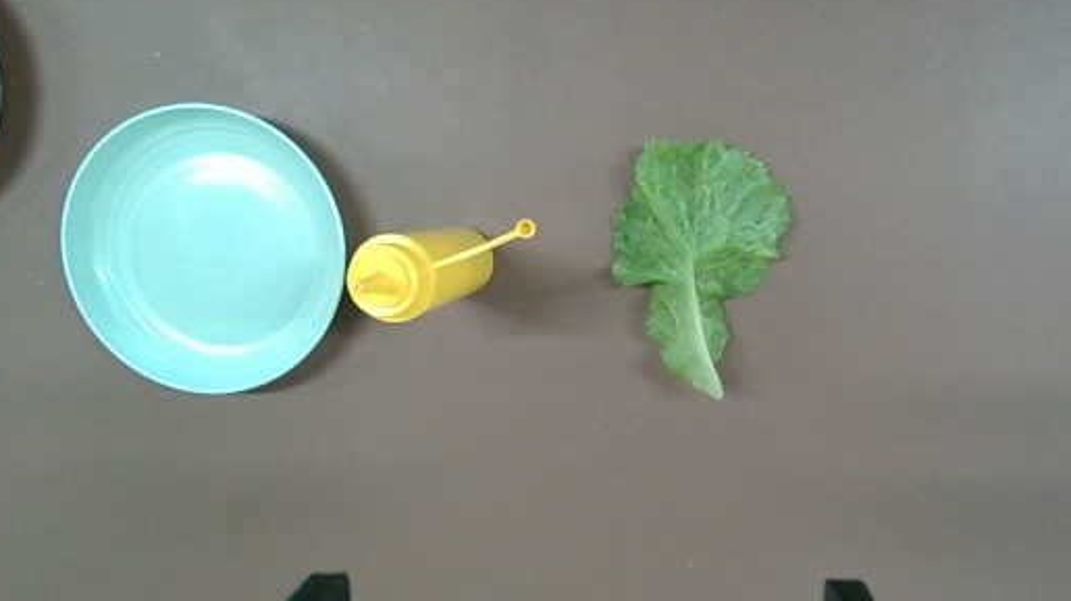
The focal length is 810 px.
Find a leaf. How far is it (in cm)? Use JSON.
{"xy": [706, 217], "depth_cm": 53.7}
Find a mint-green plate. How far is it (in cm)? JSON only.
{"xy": [200, 223], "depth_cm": 56.2}
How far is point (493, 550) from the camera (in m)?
0.592
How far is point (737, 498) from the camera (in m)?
0.580
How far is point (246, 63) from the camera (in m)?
0.554
